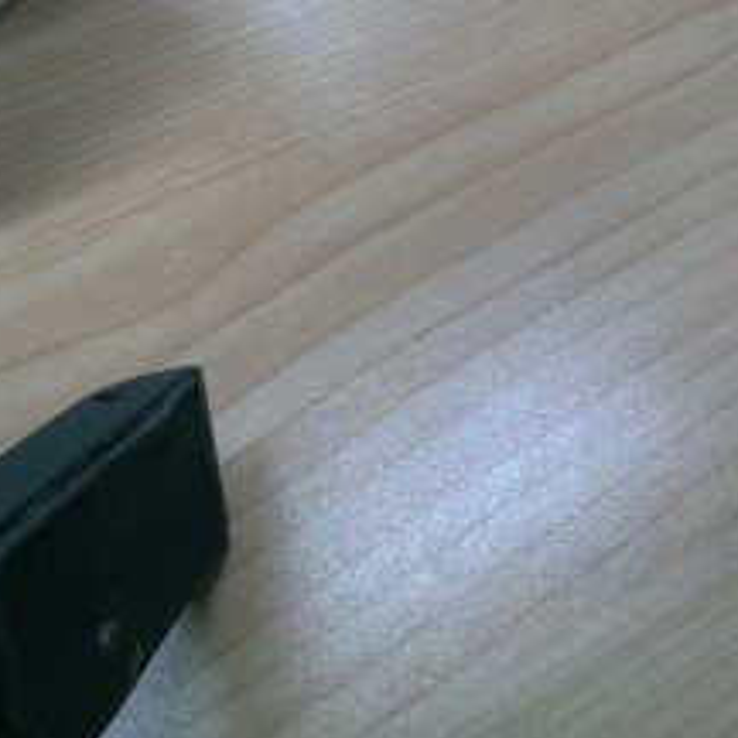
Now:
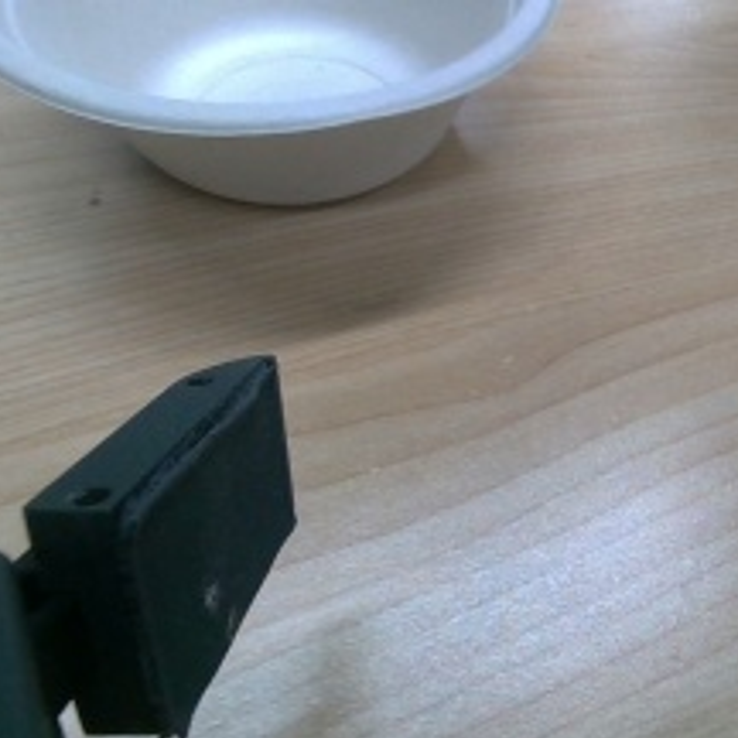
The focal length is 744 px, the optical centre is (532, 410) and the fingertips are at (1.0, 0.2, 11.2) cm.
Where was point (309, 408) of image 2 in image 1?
out of view
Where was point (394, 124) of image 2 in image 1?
out of view
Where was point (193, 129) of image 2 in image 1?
out of view
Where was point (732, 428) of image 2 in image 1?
[515, 299]
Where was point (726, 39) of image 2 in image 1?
out of view
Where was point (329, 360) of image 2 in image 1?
out of view
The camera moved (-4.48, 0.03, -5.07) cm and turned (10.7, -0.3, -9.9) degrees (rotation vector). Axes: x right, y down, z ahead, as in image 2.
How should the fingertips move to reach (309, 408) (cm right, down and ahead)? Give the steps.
In image 1: out of view, so can't triangulate
Depth ≈ 15.5 cm
Right of the camera = (x - centre x) × depth / focal length = (309 - 532) × 15.5 / 744 = -4.6 cm
Down from the camera = (y - centre y) × depth / focal length = (408 - 410) × 15.5 / 744 = 0.0 cm
Offset = (right, down, depth) - fingertips = (-4.6, 0.0, 15.5) - (1.0, 0.2, 11.2) = (-5.6, -0.2, 4.3) cm
Would the fingertips close on that exact spot? no
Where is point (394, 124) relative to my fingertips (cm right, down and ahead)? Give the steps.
In image 1: out of view, so can't triangulate
Depth ≈ 16.0 cm
Right of the camera = (x - centre x) × depth / focal length = (394 - 532) × 16.0 / 744 = -3.0 cm
Down from the camera = (y - centre y) × depth / focal length = (124 - 410) × 16.0 / 744 = -6.2 cm
Offset = (right, down, depth) - fingertips = (-3.0, -6.2, 16.0) - (1.0, 0.2, 11.2) = (-4.0, -6.4, 4.8) cm
Would the fingertips close on that exact spot? no
